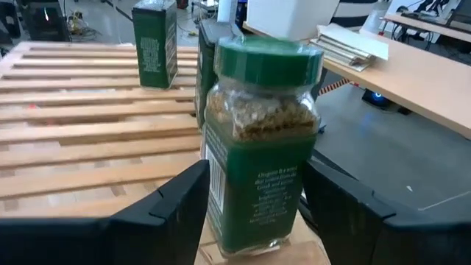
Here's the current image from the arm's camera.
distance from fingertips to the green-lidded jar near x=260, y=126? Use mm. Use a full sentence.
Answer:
The green-lidded jar near x=260, y=126 is located 32 mm from the end effector's fingertips.
